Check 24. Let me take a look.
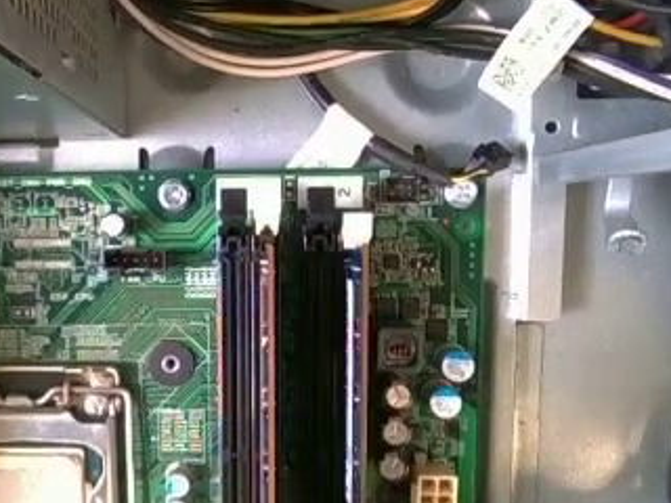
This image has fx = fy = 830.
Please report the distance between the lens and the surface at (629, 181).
21.3 centimetres
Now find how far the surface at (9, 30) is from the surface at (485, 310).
15.3 centimetres
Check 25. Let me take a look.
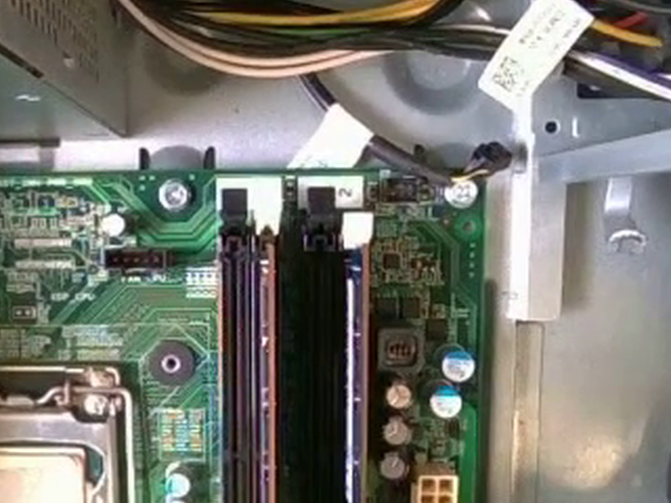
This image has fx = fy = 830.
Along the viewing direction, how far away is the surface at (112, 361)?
21.0 centimetres
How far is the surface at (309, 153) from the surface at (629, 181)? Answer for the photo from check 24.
7.8 centimetres
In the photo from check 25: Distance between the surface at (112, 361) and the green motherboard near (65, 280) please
2.5 centimetres
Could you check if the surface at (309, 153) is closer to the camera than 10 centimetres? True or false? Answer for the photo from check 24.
false
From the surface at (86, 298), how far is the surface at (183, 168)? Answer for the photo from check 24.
4.3 centimetres
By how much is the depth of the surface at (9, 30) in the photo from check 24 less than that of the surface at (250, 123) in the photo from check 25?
11.2 centimetres
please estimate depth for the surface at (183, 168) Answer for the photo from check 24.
21.9 centimetres
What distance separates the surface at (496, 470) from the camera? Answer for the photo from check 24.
23.5 centimetres
